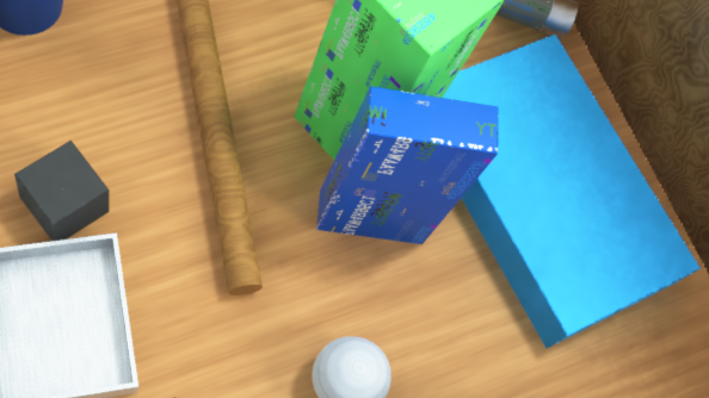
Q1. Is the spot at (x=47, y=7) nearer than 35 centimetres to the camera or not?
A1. No

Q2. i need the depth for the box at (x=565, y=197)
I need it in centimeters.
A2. 78.0 centimetres

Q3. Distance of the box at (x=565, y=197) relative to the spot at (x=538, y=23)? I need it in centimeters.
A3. 16.4 centimetres

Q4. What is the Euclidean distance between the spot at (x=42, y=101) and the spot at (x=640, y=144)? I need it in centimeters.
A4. 49.1 centimetres

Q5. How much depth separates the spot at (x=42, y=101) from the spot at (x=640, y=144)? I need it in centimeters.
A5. 12.3 centimetres

